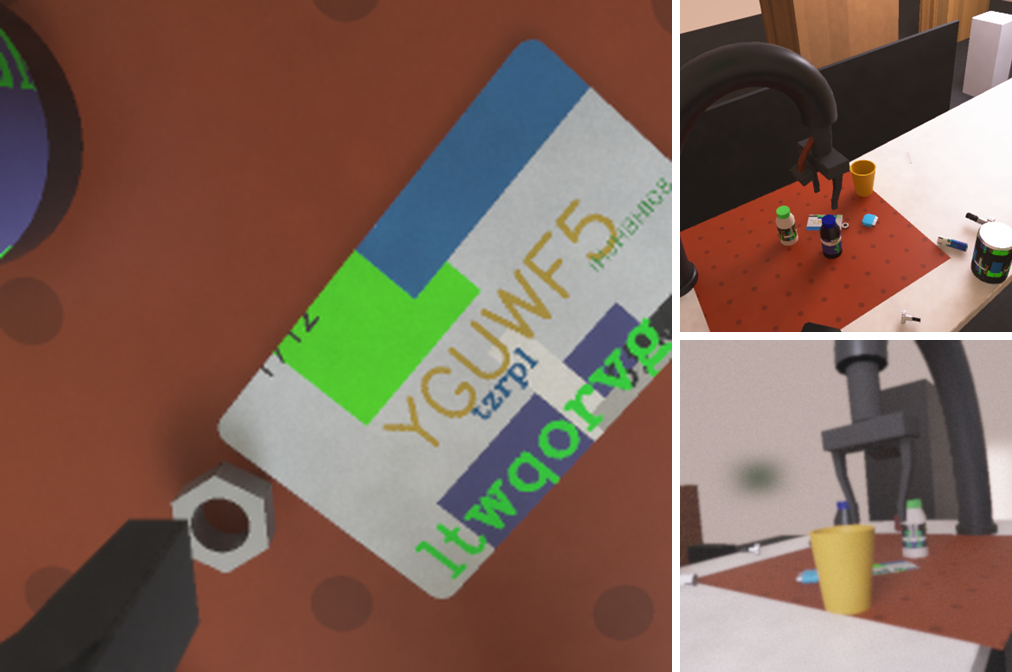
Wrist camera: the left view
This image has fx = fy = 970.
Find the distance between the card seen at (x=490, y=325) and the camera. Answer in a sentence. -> Seen from the camera, the card seen at (x=490, y=325) lies at a depth of 16.7 cm.
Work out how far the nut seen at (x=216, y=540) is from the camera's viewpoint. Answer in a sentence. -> The nut seen at (x=216, y=540) has a depth from the camera of 17.7 cm.
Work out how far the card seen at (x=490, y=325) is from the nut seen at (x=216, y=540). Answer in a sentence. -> The card seen at (x=490, y=325) and the nut seen at (x=216, y=540) sit about 6.3 cm from each other.
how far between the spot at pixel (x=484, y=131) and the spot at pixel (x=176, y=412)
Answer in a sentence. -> The spot at pixel (x=484, y=131) and the spot at pixel (x=176, y=412) sit about 7.2 cm from each other.
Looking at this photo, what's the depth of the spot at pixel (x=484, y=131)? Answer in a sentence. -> The camera sees the spot at pixel (x=484, y=131) at a depth of 16.0 cm.
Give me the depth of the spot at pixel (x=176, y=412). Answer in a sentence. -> From the viewpoint of this photo, the spot at pixel (x=176, y=412) is 17.7 cm away.
